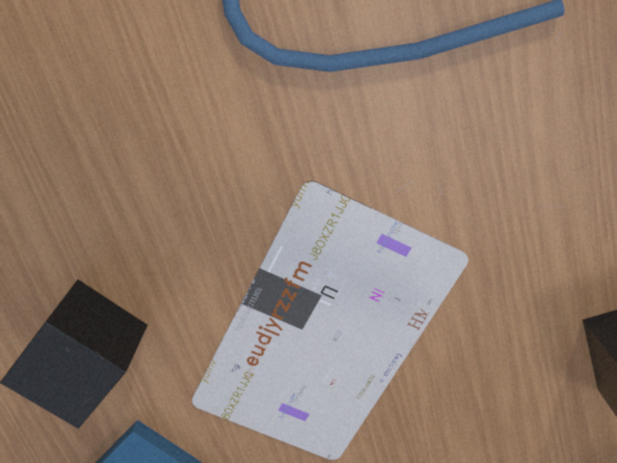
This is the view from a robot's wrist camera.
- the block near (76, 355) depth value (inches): 6.5
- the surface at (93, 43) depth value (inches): 6.2
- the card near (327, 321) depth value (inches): 7.4
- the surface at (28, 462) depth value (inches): 8.3
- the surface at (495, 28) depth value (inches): 6.0
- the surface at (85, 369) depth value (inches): 6.5
